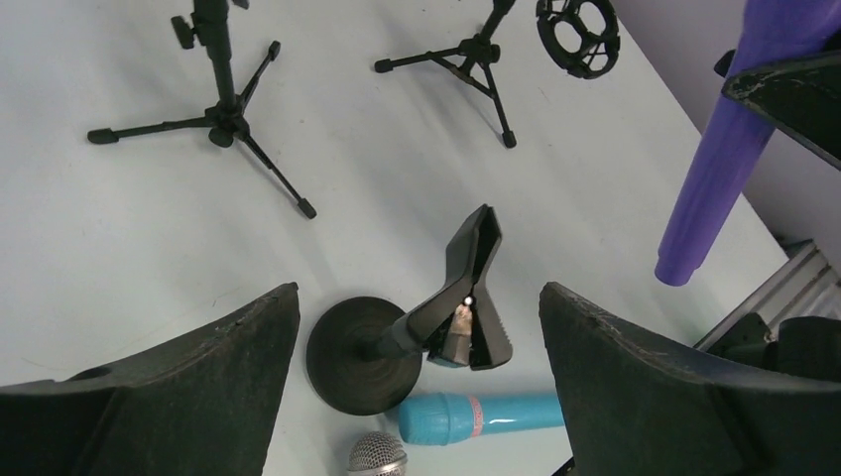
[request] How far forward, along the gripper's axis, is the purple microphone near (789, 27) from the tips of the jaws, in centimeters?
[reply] 12.9 centimeters
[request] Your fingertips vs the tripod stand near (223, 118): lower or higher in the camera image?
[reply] lower
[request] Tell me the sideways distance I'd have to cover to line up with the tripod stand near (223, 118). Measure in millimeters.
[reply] left 188 millimeters
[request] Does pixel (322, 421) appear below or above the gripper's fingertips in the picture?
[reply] below
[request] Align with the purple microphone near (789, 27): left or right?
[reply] right
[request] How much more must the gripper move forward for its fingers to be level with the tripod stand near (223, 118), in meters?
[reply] 0.266 meters
